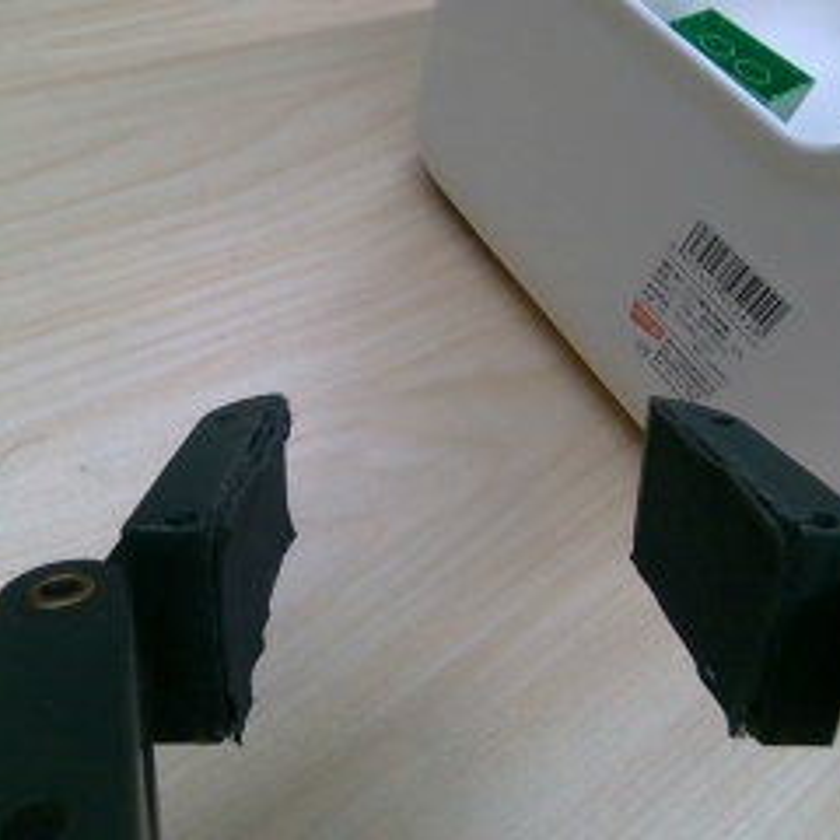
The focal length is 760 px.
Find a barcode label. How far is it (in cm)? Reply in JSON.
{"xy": [743, 288], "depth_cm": 14.0}
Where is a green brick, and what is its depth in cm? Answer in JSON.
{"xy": [764, 75], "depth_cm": 25.0}
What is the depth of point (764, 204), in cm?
13.0
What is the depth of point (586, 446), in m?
0.190
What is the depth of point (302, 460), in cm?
17.2
